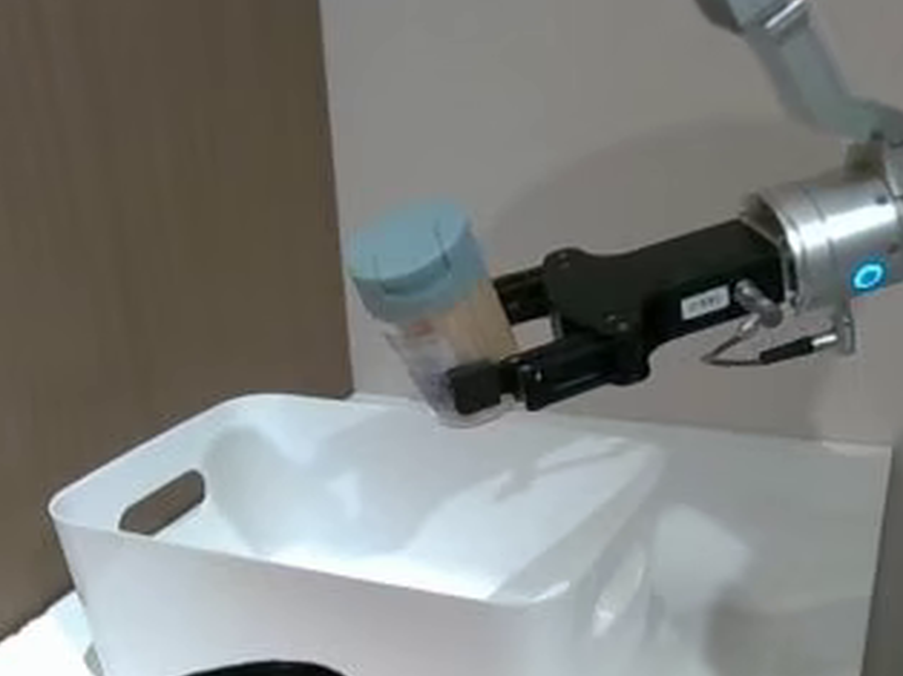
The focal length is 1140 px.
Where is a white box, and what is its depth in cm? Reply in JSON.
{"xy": [452, 568], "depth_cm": 73.6}
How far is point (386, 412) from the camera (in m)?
0.721
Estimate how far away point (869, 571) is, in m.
0.757
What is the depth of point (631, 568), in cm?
62.1
